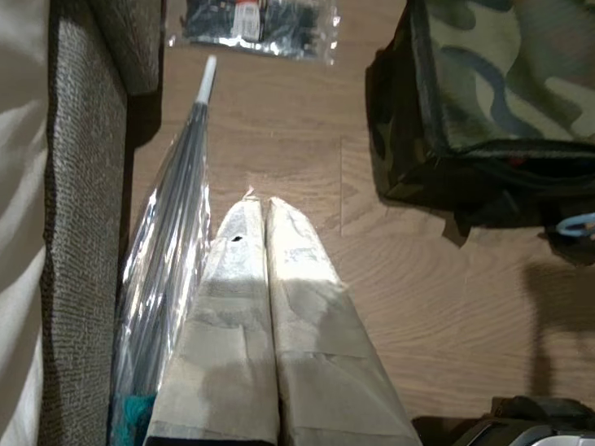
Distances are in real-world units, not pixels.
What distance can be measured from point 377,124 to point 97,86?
0.38 meters

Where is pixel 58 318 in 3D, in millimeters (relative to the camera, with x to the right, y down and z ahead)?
(-157, 63, 325)

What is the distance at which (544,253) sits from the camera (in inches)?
27.92

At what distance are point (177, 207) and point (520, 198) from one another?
375mm

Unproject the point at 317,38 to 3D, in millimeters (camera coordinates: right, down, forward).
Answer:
(23, -246, 727)

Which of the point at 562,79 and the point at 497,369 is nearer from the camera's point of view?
the point at 562,79

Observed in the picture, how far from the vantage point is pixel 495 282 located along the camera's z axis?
0.69 metres

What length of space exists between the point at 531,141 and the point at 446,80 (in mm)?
97

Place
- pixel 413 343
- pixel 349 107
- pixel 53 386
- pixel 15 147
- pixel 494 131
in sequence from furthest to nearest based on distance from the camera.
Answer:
pixel 349 107 → pixel 413 343 → pixel 494 131 → pixel 53 386 → pixel 15 147

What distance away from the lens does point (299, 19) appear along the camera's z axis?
72.5 centimetres

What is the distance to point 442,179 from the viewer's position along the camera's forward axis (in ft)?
1.95

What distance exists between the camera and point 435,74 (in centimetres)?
54.0

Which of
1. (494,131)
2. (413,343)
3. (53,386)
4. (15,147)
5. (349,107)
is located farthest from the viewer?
(349,107)

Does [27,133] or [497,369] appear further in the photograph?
[497,369]

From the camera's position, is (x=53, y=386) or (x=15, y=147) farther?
(x=53, y=386)

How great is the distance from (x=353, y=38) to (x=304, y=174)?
0.20m

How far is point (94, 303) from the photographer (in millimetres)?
414

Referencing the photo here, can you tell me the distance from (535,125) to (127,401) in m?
0.48

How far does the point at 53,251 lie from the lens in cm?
32.2

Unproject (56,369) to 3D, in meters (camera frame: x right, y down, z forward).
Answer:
(-0.157, 0.096, 0.321)

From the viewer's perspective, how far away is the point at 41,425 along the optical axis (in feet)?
0.97

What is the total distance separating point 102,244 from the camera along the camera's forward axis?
436 millimetres

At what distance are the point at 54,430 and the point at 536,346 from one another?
1.884ft
